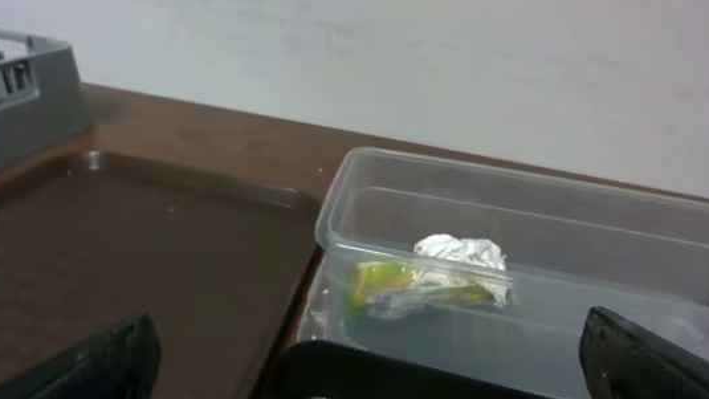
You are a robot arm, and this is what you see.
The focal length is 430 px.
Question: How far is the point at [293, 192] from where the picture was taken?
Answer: Approx. 45 centimetres

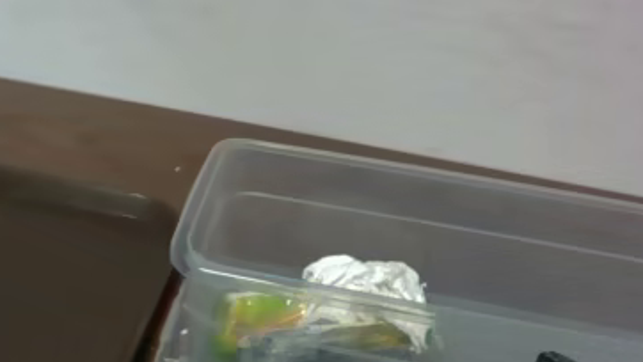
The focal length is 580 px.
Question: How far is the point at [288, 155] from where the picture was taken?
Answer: Approx. 33 centimetres

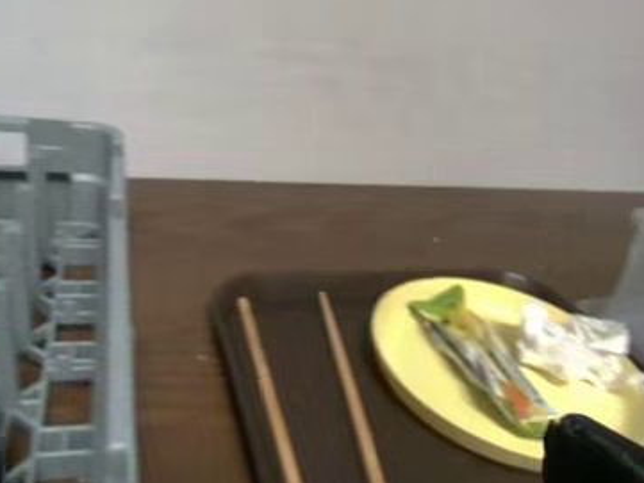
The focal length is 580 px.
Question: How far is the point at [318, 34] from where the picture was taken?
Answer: Approx. 59 centimetres

